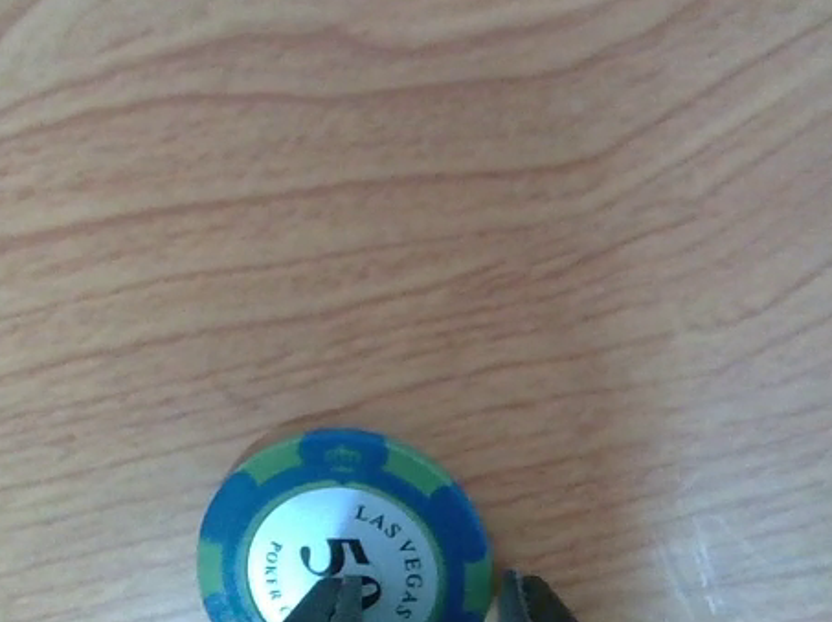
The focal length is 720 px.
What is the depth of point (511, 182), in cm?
8.7
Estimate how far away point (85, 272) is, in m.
0.09
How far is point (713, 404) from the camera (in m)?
0.09
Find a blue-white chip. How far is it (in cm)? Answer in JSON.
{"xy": [324, 503], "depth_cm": 9.2}
